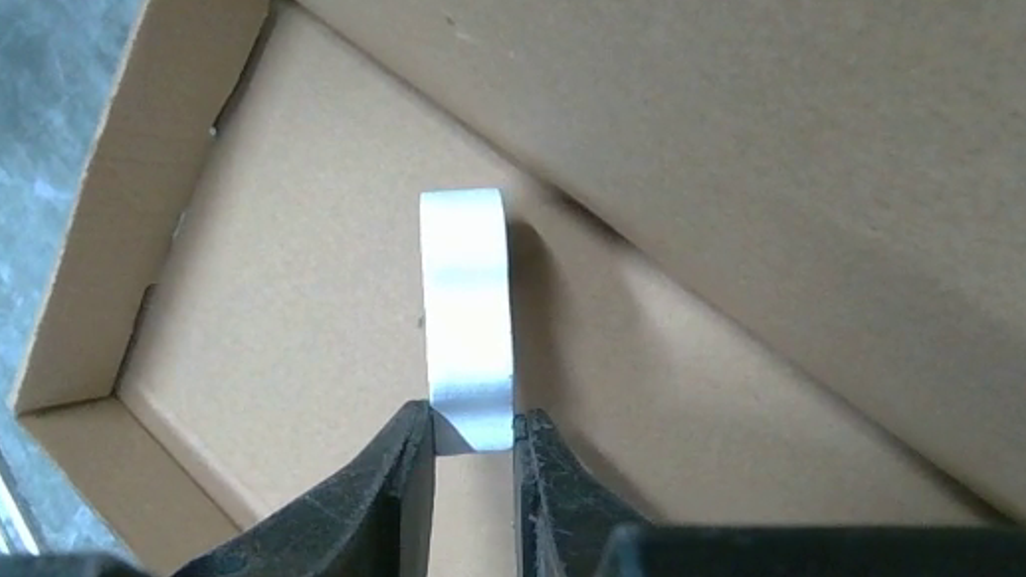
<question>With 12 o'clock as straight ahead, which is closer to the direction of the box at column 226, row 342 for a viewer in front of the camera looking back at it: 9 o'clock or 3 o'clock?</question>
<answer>3 o'clock</answer>
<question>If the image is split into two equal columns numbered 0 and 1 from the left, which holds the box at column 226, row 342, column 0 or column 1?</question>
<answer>column 0</answer>
